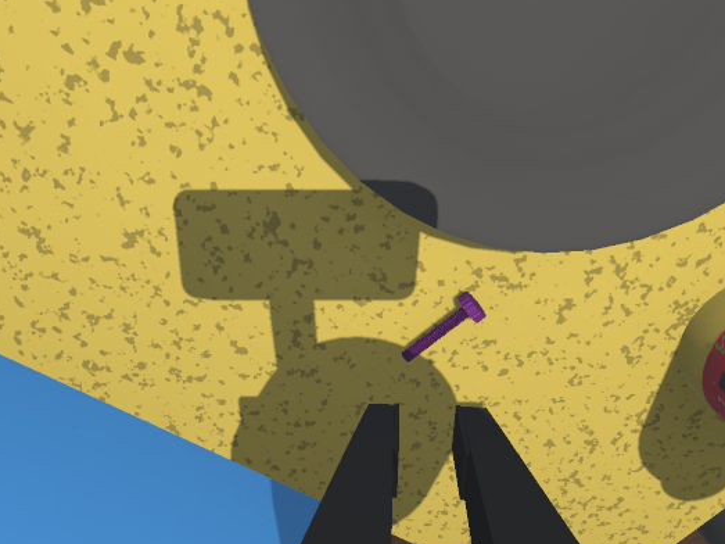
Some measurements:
Estimate the distance between the camera and the bolt at (447,325). (in millimetres)
159 millimeters

Estimate the camera's range to pixel (548,65). (in millimetres)
126 millimeters

How far away from the viewer does pixel (621,532) sit? (in millimetres)
207 millimeters

From the camera, how far is pixel (588,318)? (in millimetres)
162 millimeters

Where along the depth axis is pixel (178,319), counting from the camera? (in millimetres)
174 millimeters

closer to camera: pixel (35,67) or pixel (133,458)?
pixel (35,67)

depth from camera for pixel (18,455)
(in millimetres)
415 millimeters

